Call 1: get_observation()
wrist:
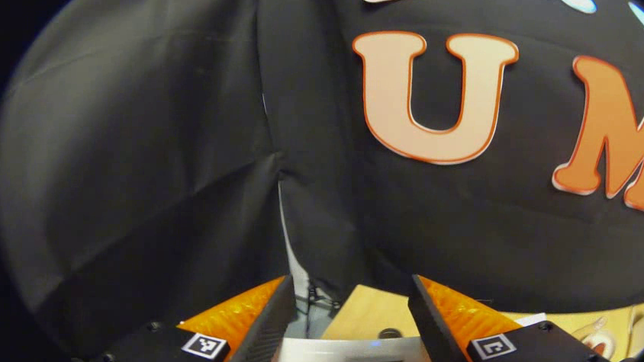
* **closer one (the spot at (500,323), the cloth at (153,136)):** the spot at (500,323)
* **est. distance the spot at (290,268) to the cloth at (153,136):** 31.6 inches
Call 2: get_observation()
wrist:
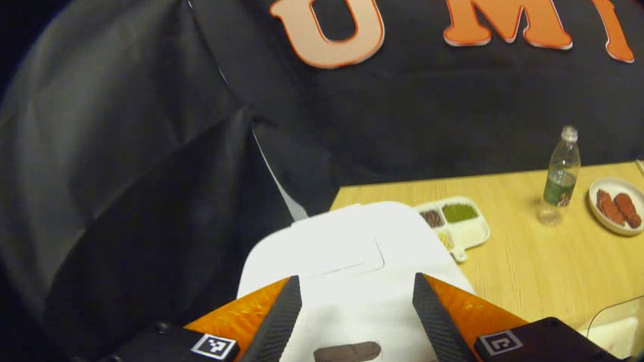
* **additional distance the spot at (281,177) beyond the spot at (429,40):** 22.8 inches
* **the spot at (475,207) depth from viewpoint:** 17.2 inches
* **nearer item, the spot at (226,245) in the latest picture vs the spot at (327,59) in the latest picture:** the spot at (327,59) in the latest picture
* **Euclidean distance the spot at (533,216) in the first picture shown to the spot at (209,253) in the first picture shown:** 31.1 inches
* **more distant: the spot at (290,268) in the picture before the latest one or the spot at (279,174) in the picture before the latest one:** the spot at (290,268) in the picture before the latest one
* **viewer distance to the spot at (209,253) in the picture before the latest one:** 22.9 inches
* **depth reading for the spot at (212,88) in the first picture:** 20.8 inches
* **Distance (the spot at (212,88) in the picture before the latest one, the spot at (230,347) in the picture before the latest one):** 24.2 inches
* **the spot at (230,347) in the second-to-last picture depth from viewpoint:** 2.8 inches
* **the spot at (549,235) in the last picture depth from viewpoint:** 11.9 inches
